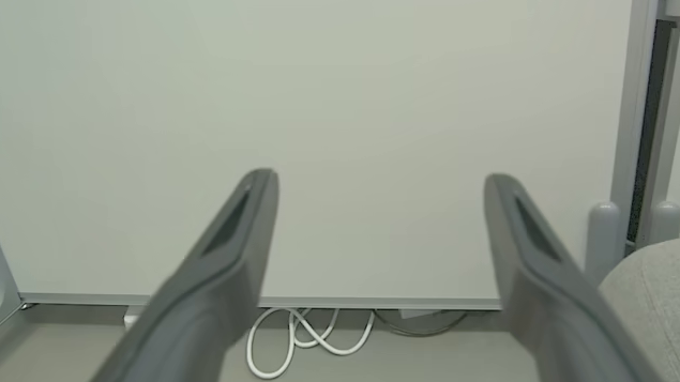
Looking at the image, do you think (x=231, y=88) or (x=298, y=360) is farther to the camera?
(x=298, y=360)

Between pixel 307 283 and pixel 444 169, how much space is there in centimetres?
28.4

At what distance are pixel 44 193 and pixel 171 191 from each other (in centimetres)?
20.8

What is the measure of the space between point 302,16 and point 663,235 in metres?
0.565

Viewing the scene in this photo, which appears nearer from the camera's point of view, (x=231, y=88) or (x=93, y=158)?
(x=231, y=88)

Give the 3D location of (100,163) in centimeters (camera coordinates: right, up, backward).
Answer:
(-34.9, 4.1, -79.3)

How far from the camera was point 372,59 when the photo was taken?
0.652 metres

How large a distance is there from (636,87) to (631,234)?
8.89 inches

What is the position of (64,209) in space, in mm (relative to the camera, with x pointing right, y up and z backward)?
(-421, -27, -842)

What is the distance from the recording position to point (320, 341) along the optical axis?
0.854 m

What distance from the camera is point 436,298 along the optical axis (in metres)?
0.801

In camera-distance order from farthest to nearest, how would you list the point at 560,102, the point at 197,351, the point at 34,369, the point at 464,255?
the point at 34,369
the point at 464,255
the point at 560,102
the point at 197,351

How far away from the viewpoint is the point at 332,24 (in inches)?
25.23

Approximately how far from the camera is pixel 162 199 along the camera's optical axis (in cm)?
80.3

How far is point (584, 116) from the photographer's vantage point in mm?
638

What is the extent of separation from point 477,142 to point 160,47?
0.433 metres

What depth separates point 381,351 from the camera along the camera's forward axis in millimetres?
828

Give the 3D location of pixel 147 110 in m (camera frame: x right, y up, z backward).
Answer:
(-0.264, 0.111, -0.740)

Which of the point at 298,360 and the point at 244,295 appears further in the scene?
the point at 298,360

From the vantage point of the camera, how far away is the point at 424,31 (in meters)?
0.626

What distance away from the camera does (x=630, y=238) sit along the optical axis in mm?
726

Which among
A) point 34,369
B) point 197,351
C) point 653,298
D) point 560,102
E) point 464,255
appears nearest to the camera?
point 197,351

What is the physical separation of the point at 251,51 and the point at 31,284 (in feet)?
1.904
